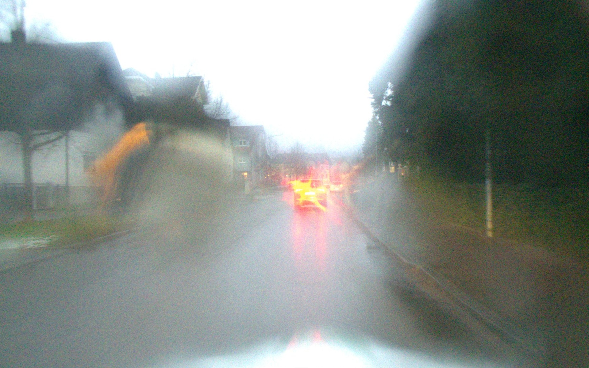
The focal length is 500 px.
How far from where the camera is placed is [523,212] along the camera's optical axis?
33.1ft

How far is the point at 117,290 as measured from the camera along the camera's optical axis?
6797mm

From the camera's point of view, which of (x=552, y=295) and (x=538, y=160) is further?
(x=538, y=160)

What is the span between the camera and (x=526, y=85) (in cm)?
702

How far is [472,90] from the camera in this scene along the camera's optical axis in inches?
360

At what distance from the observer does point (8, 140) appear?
30439 mm

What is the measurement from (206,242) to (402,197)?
1257cm

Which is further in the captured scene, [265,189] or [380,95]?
[265,189]

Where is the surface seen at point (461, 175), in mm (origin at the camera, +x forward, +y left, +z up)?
(15082, -4939, 149)

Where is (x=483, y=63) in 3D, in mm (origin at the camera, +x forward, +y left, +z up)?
(8032, -2981, 1820)

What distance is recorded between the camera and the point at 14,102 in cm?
1610

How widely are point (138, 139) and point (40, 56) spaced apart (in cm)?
2328

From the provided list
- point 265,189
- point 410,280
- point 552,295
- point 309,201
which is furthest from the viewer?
point 265,189

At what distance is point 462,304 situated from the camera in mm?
6112

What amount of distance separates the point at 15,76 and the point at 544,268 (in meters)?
15.9

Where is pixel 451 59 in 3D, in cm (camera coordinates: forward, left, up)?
(988, -303, 230)

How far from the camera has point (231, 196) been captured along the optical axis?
43984 millimetres

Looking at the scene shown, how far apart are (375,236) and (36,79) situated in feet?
39.0

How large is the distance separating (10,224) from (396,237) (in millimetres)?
11778

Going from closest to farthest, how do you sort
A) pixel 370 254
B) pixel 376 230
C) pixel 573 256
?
pixel 573 256
pixel 370 254
pixel 376 230

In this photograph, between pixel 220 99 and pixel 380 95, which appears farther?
pixel 220 99

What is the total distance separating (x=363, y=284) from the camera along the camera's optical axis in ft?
24.5

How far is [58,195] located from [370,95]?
68.7 ft
